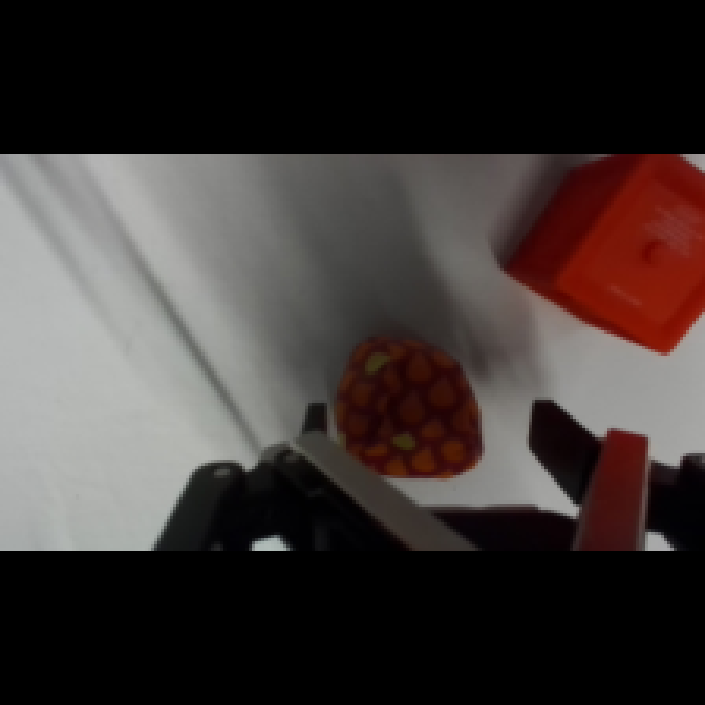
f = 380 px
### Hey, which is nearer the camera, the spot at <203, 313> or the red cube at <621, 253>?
the red cube at <621, 253>

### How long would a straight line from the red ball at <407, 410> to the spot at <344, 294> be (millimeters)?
~67 millimeters

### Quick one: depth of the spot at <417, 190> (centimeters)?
~18 centimeters

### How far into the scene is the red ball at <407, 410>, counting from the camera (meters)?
~0.16 meters

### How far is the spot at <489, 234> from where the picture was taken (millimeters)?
~181 millimeters

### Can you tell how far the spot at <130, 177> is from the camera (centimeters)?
~18 centimeters

